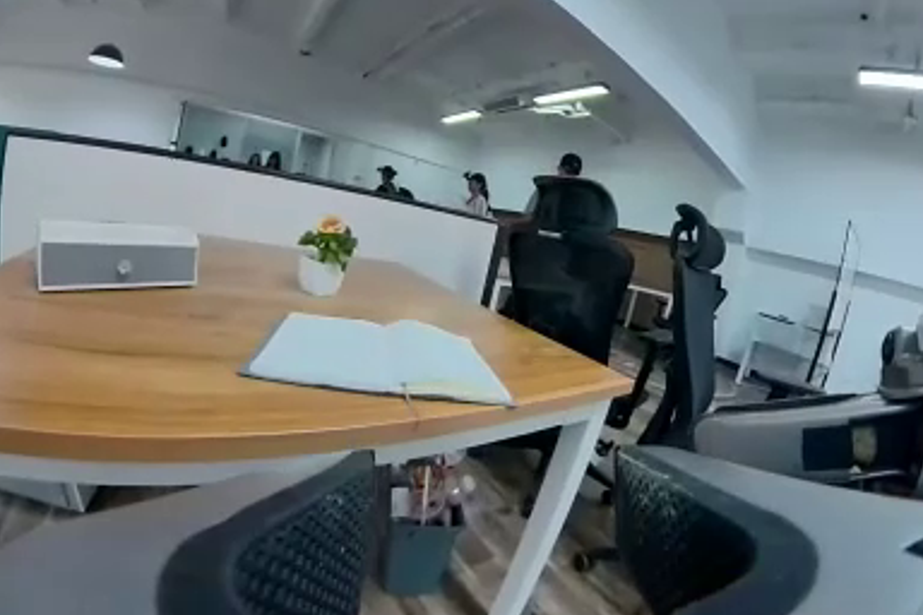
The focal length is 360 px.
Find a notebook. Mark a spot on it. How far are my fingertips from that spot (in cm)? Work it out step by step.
Where the fingertips would meet: pixel (518, 445), depth ≈ 11.0 cm
Notebook: pixel (380, 361), depth ≈ 42.5 cm
Ahead = object depth - fingertip depth = 42.5 - 11.0 = 31.5 cm
Right of the fingertips ≈ -14.5 cm
Down from the fingertips ≈ 4.8 cm
Total distance = sqrt(ahead^2 + right^2 + down^2) = sqrt(31.5^2 + (-14.5)^2 + 4.8^2) = 35.0 cm
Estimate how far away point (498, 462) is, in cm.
150.2
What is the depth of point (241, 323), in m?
0.440
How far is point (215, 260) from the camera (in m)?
0.700
